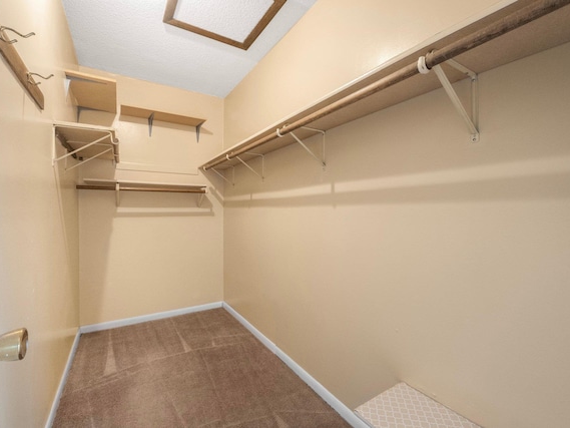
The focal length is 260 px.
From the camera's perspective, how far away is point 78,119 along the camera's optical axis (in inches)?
104

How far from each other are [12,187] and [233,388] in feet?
5.66

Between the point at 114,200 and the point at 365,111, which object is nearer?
the point at 365,111

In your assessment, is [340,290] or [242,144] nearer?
[340,290]

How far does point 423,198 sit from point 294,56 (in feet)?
5.13

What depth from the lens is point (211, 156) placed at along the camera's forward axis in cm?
336

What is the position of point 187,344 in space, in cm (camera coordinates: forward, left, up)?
(249, 91, -122)

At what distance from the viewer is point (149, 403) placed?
1.75 m

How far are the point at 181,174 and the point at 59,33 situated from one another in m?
1.60

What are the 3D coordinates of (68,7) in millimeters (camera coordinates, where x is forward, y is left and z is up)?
(1919, 1549, 1481)

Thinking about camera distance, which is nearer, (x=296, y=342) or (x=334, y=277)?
(x=334, y=277)

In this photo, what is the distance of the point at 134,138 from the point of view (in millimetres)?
2941

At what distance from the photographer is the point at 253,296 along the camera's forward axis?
2688mm

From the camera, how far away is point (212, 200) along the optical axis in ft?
11.1

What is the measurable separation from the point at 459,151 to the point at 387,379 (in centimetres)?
117

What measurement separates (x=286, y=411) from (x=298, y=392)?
18 cm

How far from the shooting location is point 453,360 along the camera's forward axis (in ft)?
3.56

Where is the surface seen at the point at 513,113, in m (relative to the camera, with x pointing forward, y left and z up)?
(0.92, -0.82, 0.36)

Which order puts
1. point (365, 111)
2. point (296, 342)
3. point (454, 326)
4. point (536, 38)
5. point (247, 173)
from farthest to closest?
point (247, 173)
point (296, 342)
point (365, 111)
point (454, 326)
point (536, 38)

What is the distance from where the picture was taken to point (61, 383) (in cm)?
182

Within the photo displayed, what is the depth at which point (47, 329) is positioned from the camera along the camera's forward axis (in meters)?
1.45

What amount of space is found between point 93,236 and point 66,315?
99 centimetres

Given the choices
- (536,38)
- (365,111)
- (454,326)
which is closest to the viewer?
(536,38)
